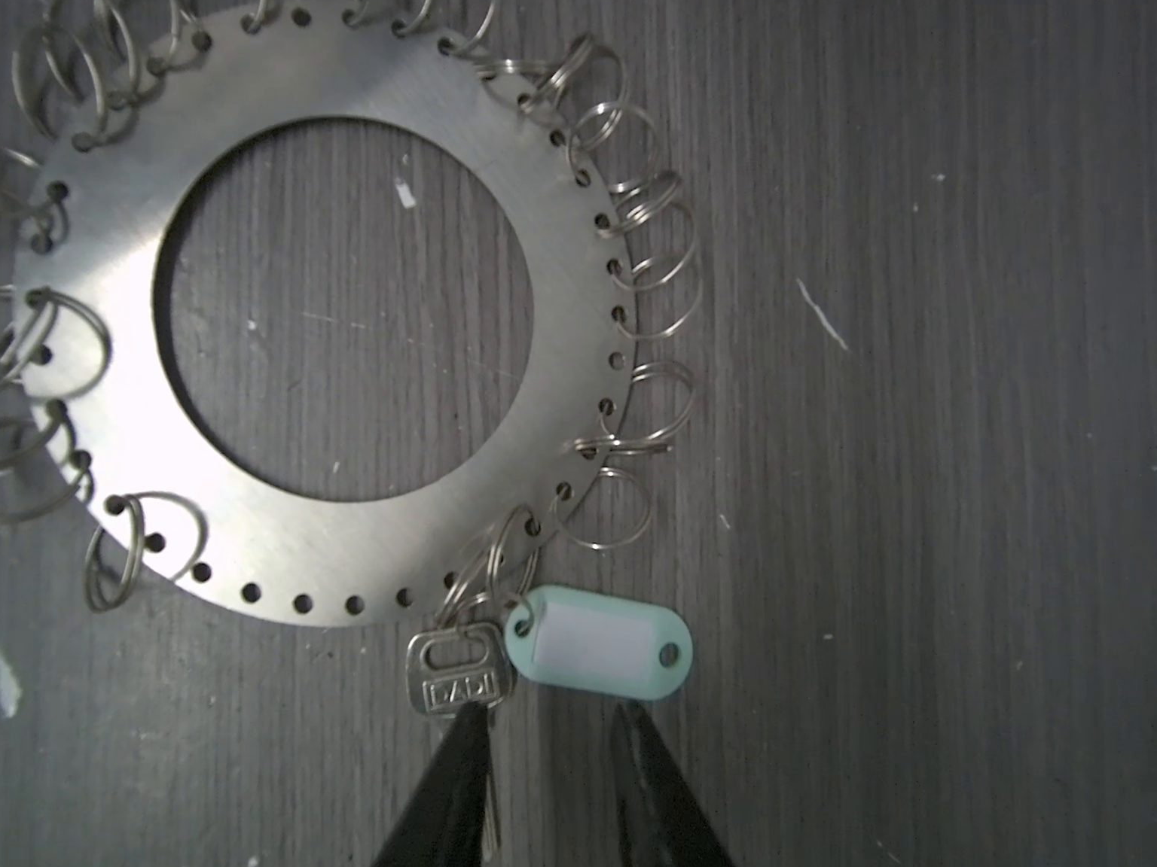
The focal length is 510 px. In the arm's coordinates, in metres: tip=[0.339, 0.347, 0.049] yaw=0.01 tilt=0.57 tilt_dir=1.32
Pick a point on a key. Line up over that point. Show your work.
Key: at (461, 678)
Where the gripper would land: (529, 667)
Error right in the picture ≈ -0.016 m
Error up in the picture ≈ -0.002 m
Picture right, in the arm's axes = (cos(yaw), sin(yaw)) = (cos(0.01), sin(0.01)) = (1.000, 0.010)
Picture up, in the arm's axes = (-sin(yaw), cos(yaw)) = (-0.010, 1.000)
Move = error right × picture right + error up × picture up = -0.016 × (1.000, 0.010) + (-0.002) × (-0.010, 1.000) = (-0.016, -0.002) m
New position = tip + move = (0.339, 0.347) + (-0.016, -0.002) = (0.323, 0.345) m
Length of the move = √((-0.016)² + (-0.002)²) = 0.016 m
Lined up before the move (within 0.02 m)? 0.016 < 0.02, so yes
